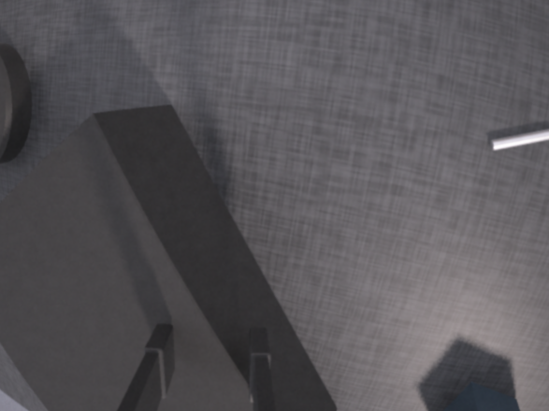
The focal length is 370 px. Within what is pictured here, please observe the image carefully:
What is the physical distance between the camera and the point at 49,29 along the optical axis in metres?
0.179

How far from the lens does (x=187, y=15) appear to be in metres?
0.158

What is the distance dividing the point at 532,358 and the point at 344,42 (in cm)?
19.2

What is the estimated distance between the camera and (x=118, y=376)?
0.158m

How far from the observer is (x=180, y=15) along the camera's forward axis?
15.9cm

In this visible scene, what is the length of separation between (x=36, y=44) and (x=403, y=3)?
0.690 feet

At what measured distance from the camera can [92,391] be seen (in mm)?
170

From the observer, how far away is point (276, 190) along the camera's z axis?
0.567ft

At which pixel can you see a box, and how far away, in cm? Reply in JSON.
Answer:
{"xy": [130, 270], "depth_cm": 13.4}

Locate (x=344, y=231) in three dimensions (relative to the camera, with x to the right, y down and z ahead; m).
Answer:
(0.033, 0.012, 0.170)

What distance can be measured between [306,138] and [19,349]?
0.213 metres

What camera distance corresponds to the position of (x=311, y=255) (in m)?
0.178

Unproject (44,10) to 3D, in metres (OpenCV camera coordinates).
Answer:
(-0.139, -0.122, 0.176)

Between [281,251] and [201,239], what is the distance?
46 mm

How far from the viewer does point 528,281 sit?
152 mm
